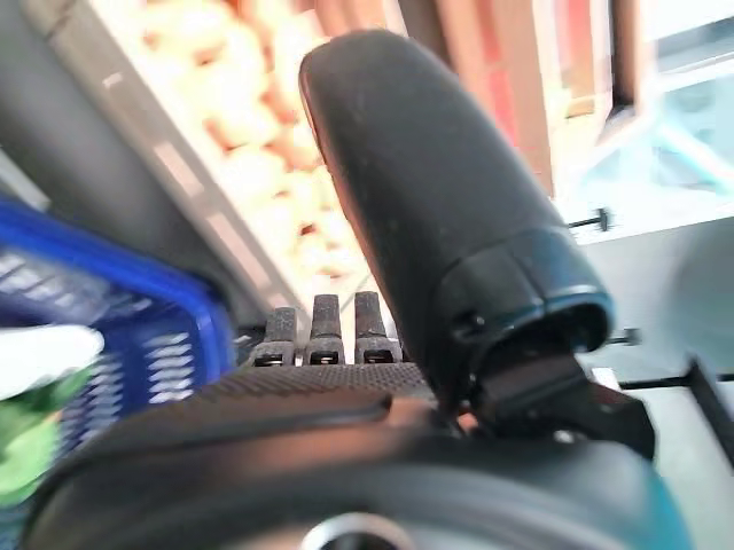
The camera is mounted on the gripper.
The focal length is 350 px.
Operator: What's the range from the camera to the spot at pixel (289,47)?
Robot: 311 mm
